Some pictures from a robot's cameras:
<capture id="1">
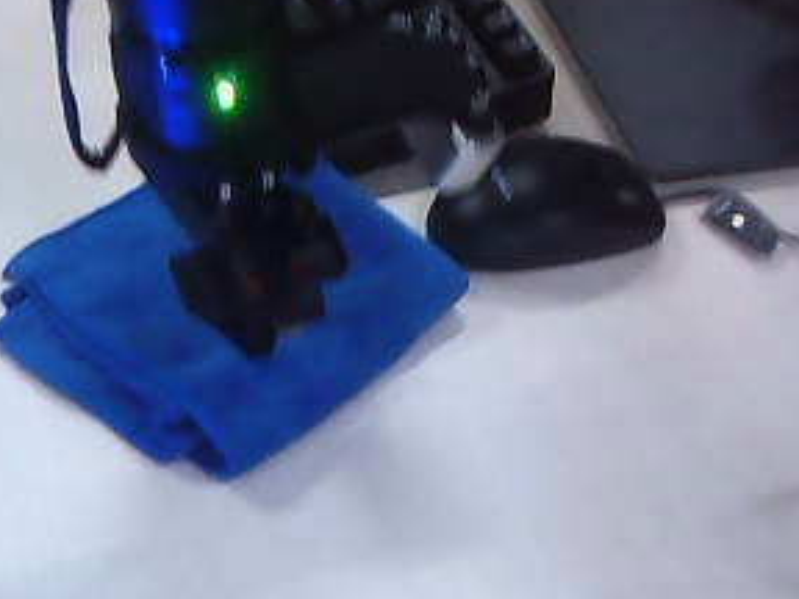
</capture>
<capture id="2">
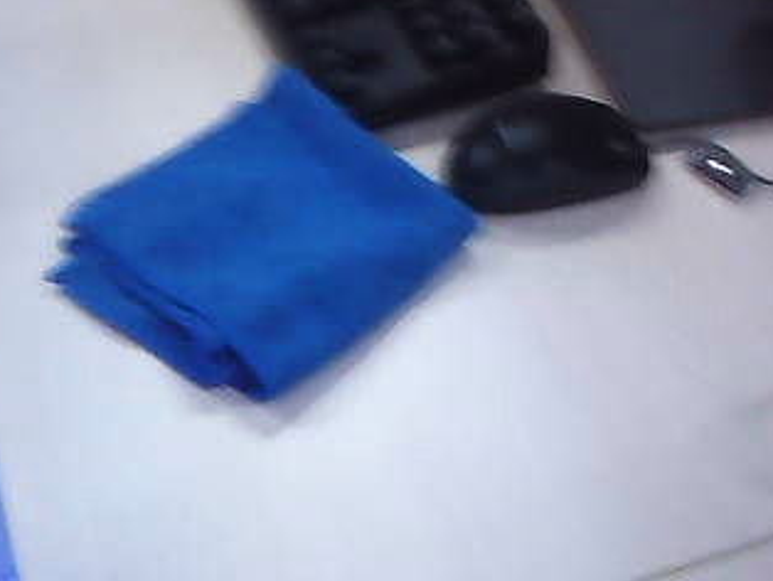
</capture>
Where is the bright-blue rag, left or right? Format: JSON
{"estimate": "left"}
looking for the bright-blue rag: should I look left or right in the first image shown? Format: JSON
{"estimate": "left"}
